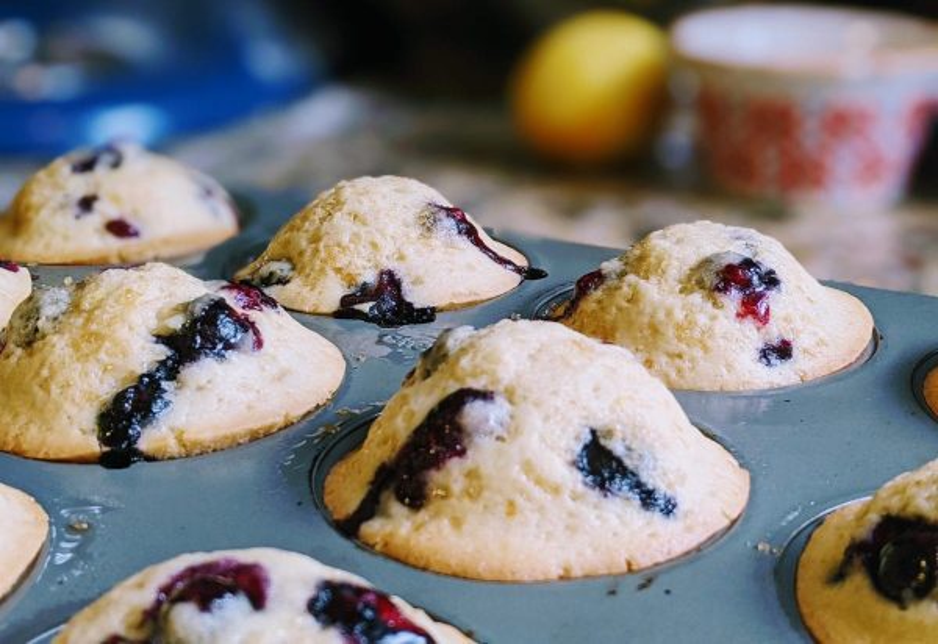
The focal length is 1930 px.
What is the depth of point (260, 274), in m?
0.426
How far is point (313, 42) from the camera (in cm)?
93.4
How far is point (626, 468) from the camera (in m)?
0.334
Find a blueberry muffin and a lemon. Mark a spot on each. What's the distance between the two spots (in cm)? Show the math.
Blueberry muffin: pixel (535, 461), depth ≈ 33.0 cm
Lemon: pixel (591, 86), depth ≈ 75.7 cm
Gap in the image plane ≈ 12.2 cm
Depth gap = 75.7 − 33.0 = 42.7 cm
Total distance = √(gap in the image plane² + depth gap²) = √(12.2² + 42.7²) = 44.4 cm
